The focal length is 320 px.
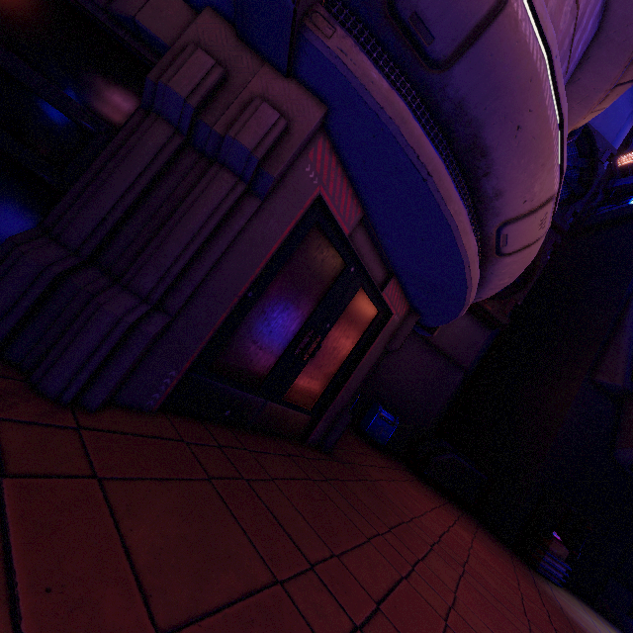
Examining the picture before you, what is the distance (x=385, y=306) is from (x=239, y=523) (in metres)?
3.76

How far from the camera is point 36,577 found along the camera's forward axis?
1.17m

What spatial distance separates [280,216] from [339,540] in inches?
120

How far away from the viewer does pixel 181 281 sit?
2.52 metres

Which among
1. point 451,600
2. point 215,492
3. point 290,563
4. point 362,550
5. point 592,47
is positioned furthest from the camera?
point 592,47

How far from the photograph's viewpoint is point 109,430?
2.22 metres

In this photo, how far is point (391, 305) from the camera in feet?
16.8

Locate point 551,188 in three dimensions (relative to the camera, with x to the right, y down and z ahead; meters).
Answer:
(2.30, -1.25, 3.10)

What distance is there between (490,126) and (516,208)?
96 centimetres

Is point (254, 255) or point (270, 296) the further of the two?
point (270, 296)

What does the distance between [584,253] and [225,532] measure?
17117mm

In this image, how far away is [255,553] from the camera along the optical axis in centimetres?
205

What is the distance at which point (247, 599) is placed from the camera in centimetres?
169

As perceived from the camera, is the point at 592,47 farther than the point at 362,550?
Yes

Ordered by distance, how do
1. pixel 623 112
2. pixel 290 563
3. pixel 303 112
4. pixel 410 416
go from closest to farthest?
pixel 290 563, pixel 303 112, pixel 410 416, pixel 623 112

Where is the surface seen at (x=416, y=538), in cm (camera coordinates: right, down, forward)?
(141, 312, 445)

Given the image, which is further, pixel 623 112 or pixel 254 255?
pixel 623 112

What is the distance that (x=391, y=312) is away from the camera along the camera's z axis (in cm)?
529

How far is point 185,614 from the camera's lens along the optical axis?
4.60ft

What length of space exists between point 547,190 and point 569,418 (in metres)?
9.95

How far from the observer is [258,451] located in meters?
3.61

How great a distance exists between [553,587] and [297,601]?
996 centimetres

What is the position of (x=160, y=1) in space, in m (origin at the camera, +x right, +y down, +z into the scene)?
(-1.23, -2.48, 2.49)
